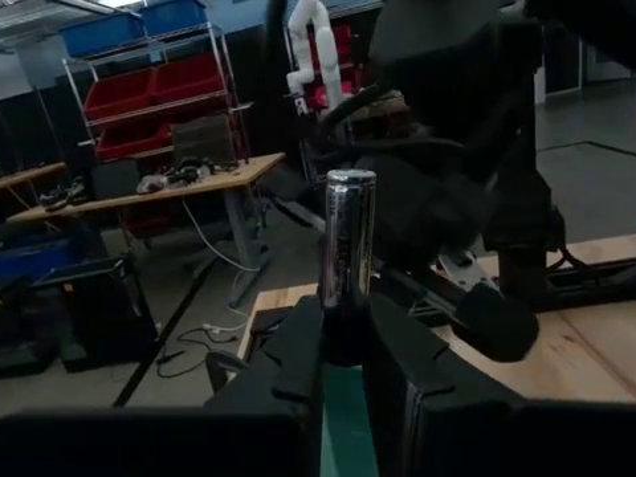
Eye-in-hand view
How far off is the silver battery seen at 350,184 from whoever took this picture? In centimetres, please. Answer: About 8.9 cm from the camera.
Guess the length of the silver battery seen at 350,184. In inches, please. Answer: That's around 1.2 in.
